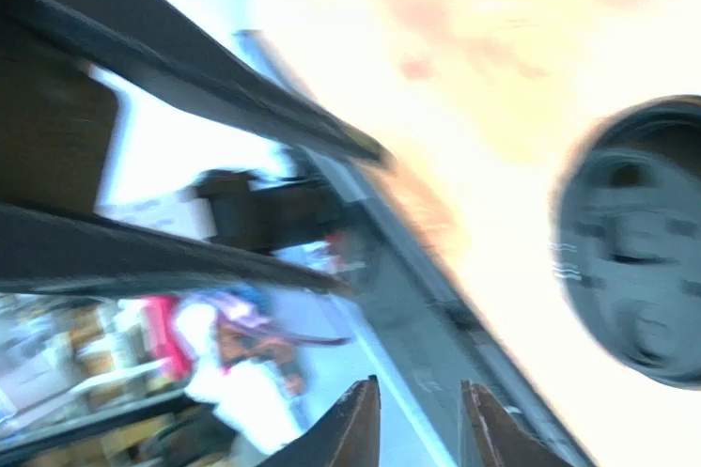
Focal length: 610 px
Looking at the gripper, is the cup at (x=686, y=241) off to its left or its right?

right

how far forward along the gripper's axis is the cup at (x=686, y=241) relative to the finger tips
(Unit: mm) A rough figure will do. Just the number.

42

